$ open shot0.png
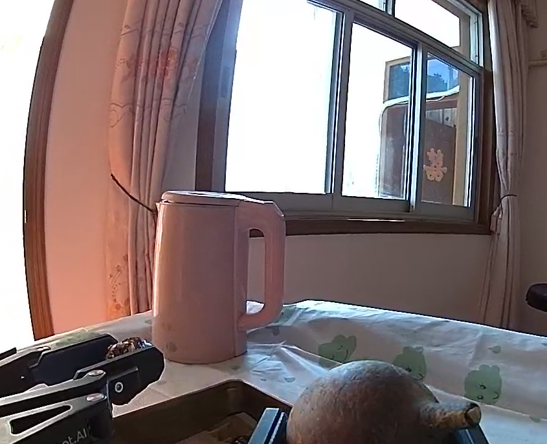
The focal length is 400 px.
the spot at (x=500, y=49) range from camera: 2.00 metres.
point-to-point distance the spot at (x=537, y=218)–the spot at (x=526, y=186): 0.23 metres.
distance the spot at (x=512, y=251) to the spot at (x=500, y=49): 1.28 metres.
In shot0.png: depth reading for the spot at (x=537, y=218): 2.16 metres.
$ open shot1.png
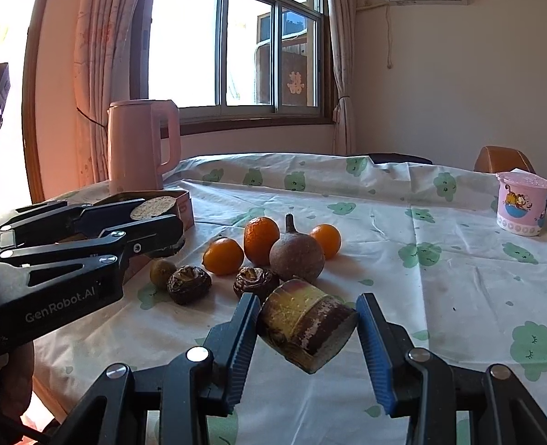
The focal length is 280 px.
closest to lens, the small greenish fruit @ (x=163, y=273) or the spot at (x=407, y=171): The small greenish fruit @ (x=163, y=273).
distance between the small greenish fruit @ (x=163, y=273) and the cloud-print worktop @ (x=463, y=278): 0.28 metres.
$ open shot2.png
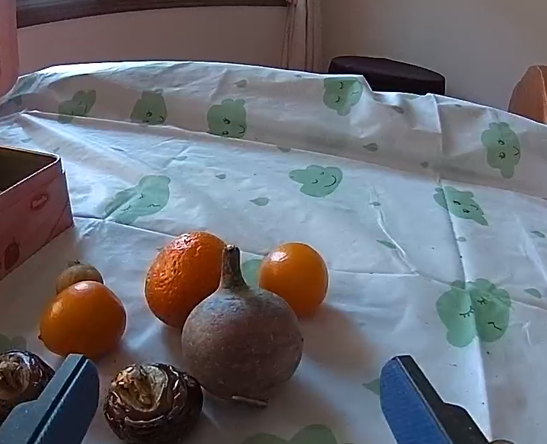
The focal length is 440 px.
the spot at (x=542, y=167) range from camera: 0.39 metres.
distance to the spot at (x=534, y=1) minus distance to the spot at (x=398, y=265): 1.54 metres.
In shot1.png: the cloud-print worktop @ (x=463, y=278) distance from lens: 0.22 metres.
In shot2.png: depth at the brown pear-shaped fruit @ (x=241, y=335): 0.15 metres.
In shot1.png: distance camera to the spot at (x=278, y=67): 1.88 metres.
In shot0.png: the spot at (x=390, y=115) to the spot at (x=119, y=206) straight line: 1.36 metres.
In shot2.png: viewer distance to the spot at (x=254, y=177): 0.36 metres.
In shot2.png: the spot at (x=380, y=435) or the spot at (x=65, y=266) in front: The spot at (x=380, y=435).
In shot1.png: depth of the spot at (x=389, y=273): 0.25 metres.
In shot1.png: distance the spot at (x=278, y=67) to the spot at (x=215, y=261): 2.01 metres.
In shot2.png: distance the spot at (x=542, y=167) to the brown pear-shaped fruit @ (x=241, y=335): 0.39 metres.
